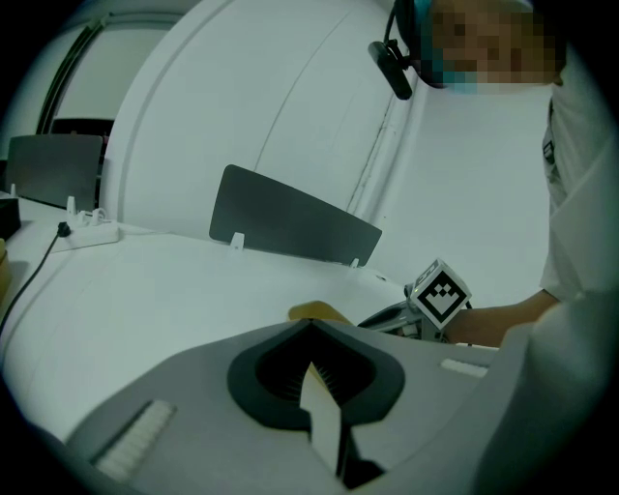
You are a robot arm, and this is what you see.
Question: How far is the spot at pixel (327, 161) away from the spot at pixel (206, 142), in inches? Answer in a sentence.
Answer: Measured point to point, the spot at pixel (327, 161) and the spot at pixel (206, 142) are 19.4 in apart.

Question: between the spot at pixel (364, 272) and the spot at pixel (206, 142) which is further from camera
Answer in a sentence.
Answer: Checking the spot at pixel (364, 272) against the spot at pixel (206, 142), the farther from the camera turns out to be the spot at pixel (364, 272).

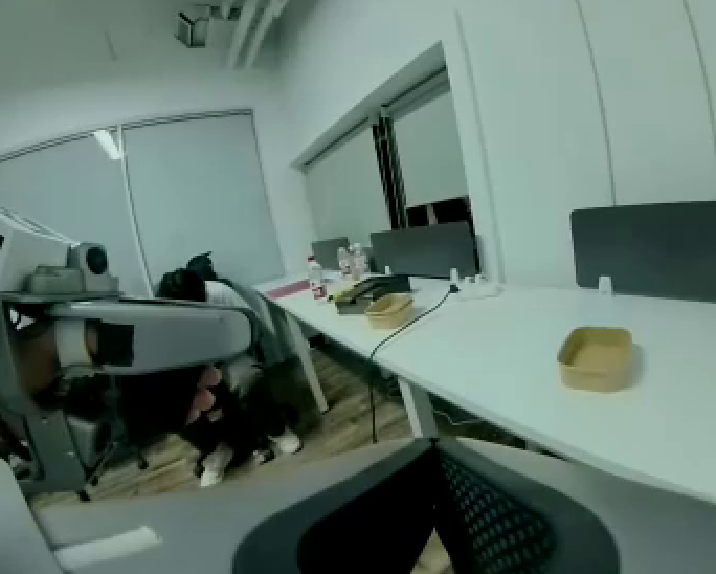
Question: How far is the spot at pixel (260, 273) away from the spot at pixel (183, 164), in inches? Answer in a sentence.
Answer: Measured point to point, the spot at pixel (260, 273) and the spot at pixel (183, 164) are 45.7 in apart.

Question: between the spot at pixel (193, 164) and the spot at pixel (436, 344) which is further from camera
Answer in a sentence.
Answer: Checking the spot at pixel (193, 164) against the spot at pixel (436, 344), the farther from the camera turns out to be the spot at pixel (193, 164).

